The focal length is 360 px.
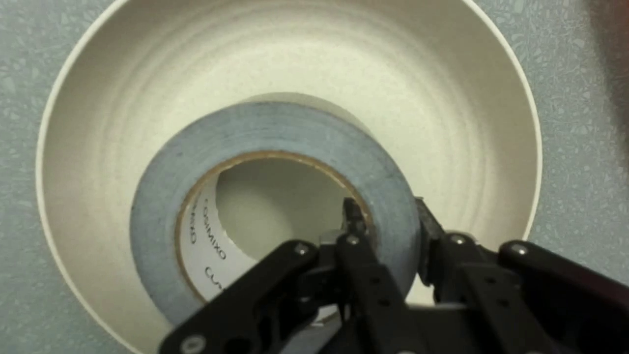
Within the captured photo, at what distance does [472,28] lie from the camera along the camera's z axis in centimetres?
16.2

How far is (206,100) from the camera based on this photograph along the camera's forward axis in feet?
0.621

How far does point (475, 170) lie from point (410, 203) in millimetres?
88

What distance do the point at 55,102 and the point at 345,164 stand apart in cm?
12.5

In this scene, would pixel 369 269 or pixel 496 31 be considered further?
pixel 496 31

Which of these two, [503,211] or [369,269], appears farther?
[503,211]

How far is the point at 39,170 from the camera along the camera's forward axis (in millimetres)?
162

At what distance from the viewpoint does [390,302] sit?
0.089 metres

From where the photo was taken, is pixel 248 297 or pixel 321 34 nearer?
pixel 248 297

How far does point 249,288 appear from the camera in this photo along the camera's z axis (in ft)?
0.331

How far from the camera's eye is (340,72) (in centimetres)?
19.1

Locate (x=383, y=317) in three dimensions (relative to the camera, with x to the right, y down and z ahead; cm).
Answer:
(1.5, 3.2, 8.2)

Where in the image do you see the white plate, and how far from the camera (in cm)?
(442,123), 20.4 cm

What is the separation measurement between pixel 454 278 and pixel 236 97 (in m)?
0.137

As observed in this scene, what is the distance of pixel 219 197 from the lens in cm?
20.5

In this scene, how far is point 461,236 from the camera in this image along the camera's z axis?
12.9 centimetres

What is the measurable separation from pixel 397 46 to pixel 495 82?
5.1cm

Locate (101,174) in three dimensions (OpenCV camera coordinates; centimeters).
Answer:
(-11.3, -0.2, 19.1)
